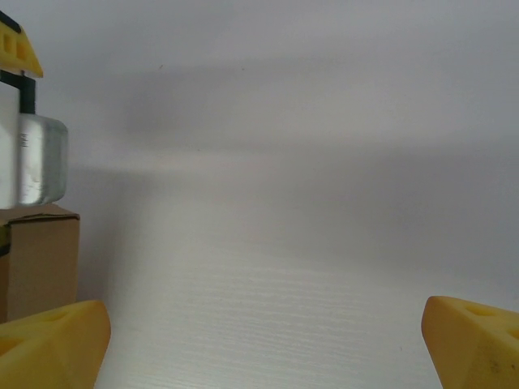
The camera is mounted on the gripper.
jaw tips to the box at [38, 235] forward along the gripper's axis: 9 centimetres
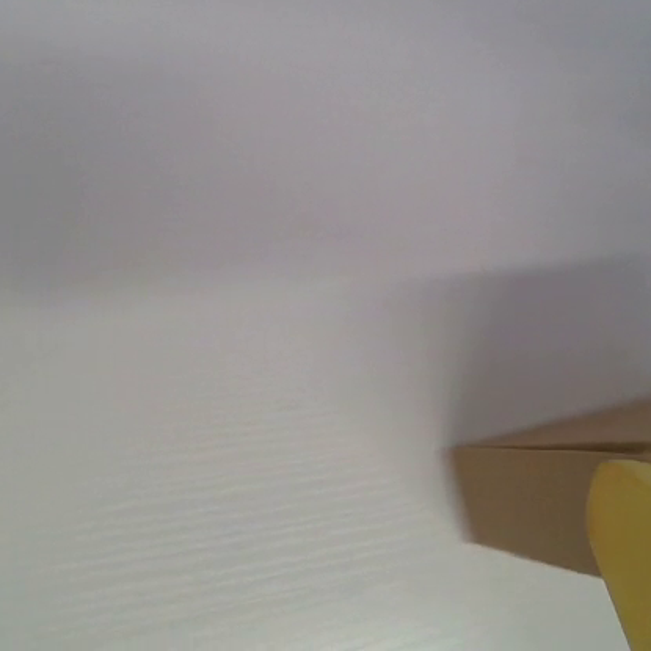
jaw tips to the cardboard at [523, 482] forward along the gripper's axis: 11 centimetres
